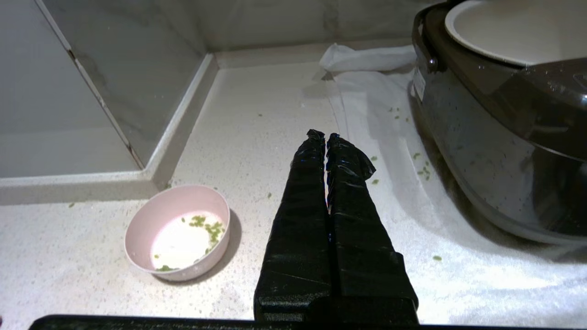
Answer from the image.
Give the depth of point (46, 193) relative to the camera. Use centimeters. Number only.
45.6
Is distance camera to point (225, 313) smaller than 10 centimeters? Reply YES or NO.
NO.
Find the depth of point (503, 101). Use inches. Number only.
10.5
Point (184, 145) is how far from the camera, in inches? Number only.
20.9
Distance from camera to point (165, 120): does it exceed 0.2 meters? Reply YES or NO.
YES.
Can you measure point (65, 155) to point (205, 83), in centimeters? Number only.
30.4
